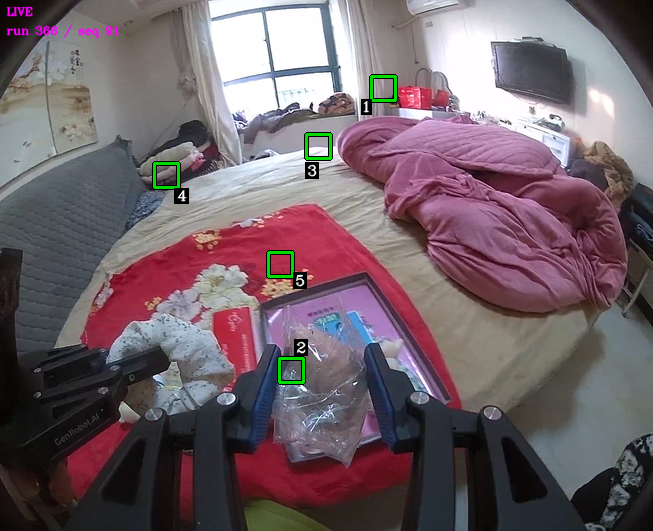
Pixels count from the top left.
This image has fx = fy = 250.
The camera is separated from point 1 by 235cm.
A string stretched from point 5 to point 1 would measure 309cm.
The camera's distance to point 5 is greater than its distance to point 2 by 50cm.
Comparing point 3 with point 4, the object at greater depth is point 3.
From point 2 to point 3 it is 316cm.
